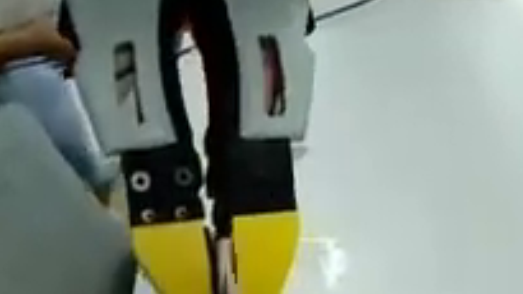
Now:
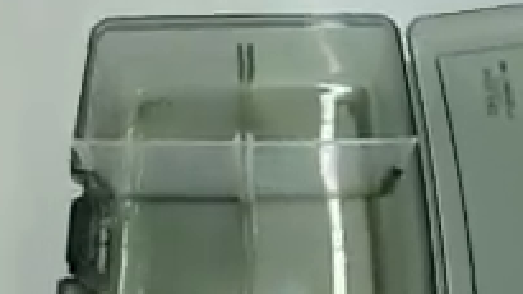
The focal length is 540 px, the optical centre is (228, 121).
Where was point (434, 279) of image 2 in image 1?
out of view
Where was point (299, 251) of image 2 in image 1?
out of view
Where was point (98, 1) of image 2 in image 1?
out of view
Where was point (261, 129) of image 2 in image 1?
out of view
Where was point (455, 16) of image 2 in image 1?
out of view
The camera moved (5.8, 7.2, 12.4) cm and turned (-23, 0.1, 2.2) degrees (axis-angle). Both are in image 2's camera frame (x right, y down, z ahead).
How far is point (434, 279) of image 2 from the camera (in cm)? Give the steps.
Same point in image 1: out of view, so can't triangulate
Estimated depth ~ 15.3 cm
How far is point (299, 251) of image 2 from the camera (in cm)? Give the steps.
Same point in image 1: out of view, so can't triangulate
Estimated depth ~ 20.3 cm
